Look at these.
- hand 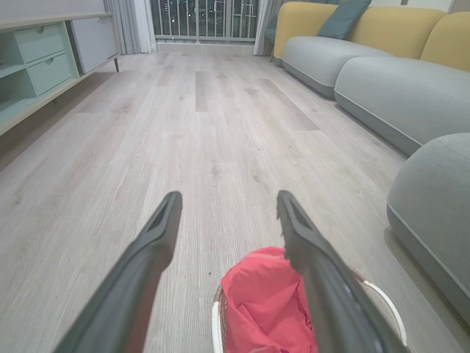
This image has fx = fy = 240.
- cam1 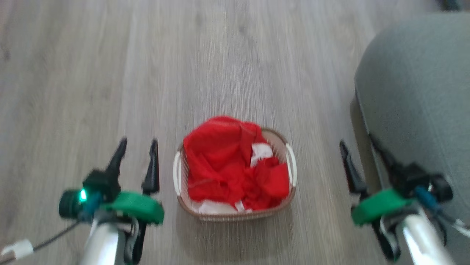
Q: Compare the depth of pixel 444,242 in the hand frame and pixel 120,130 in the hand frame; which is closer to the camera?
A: pixel 444,242 in the hand frame
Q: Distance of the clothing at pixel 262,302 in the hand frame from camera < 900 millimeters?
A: yes
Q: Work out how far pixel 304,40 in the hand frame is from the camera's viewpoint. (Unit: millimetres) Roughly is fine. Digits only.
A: 2339
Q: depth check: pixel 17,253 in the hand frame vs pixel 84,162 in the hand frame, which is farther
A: pixel 84,162 in the hand frame
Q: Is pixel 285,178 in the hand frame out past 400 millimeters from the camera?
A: yes
